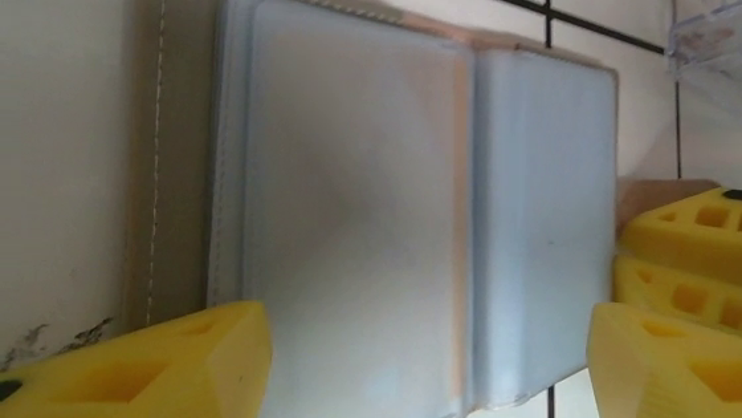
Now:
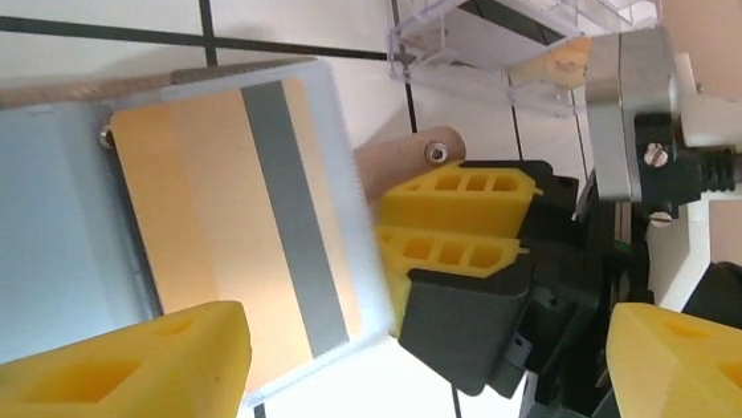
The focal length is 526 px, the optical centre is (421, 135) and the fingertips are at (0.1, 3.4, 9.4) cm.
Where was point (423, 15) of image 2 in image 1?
[715, 13]
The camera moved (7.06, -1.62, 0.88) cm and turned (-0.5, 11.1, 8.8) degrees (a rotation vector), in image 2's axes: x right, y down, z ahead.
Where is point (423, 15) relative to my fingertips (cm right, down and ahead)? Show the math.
Same point in image 1: (715, 13)
Lens distortion: small
With the camera's turn undone = (715, 13) rotated by (0.5, -11.1, -8.8) degrees = (574, -15)
Parallax in x = 574 - 423 = 151 px
Pixels from centre = 574 - 421 = 153 px
Depth = (focal length * move right - pixels from centre * move ahead) / parallax = (526 * 7.06 - 153 * 0.88) / 151 = (3713.56 - 134.64) / 151 = 3578.92 / 151 = 23.7 cm
Right of the camera = (x - centre x) * depth / focal length = (423 - 421) * 23.7 / 526 = 0.1 cm
Down from the camera = (y - centre y) * depth / focal length = (15 - 135) * 23.7 / 526 = -5.4 cm
Offset = (right, down, depth) - fingertips = (0.1, -5.4, 23.7) - (0.1, 3.4, 9.4) = (0.0, -8.8, 14.3) cm
Between the fingers? no
